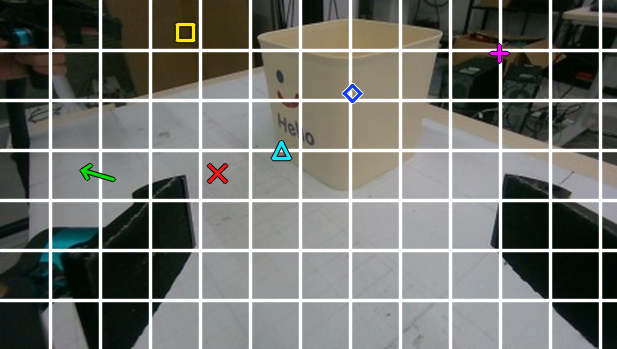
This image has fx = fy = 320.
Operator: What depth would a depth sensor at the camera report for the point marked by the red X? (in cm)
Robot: 38.7 centimetres
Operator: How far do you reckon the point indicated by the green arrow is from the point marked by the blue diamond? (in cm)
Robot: 36.3 centimetres
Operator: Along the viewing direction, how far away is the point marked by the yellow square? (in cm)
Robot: 169.3 centimetres
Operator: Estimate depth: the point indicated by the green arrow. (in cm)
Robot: 40.8 centimetres
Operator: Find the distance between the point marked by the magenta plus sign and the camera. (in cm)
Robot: 193.1 centimetres
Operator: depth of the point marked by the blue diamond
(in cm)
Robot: 28.1 centimetres
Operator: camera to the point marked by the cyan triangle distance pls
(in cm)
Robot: 40.9 centimetres
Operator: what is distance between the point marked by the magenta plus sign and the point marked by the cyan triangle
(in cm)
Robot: 207.4 centimetres
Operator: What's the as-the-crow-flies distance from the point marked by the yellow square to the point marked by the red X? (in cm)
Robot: 160.9 centimetres
